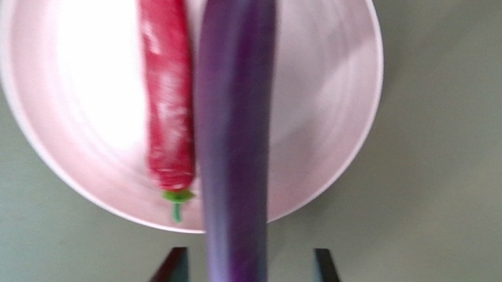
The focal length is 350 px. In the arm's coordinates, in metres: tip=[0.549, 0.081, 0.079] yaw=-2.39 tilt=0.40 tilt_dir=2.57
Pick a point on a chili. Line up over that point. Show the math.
Chili: at (162, 69)
Where the gripper would land: (249, 251)
Gap right in the picture ≈ -0.040 m
Gap up in the picture ≈ 0.079 m
Picture right, in the arm's axes = (cos(yaw), sin(yaw)) = (cos(-2.39), sin(-2.39)) = (-0.731, -0.683)
Picture up, in the arm's axes = (-sin(yaw), cos(yaw)) = (0.683, -0.731)
Move = gap right × picture right + gap up × picture up = -0.040 × (-0.731, -0.683) + 0.079 × (0.683, -0.731) = (0.083, -0.030) m
Target = tip + move = (0.549, 0.081) + (0.083, -0.030) = (0.632, 0.051) m
Length of the move = √(0.083² + (-0.030)²) = 0.088 m
Lined up to begin with (within 0.02 m)? 0.088 ≥ 0.02, so no
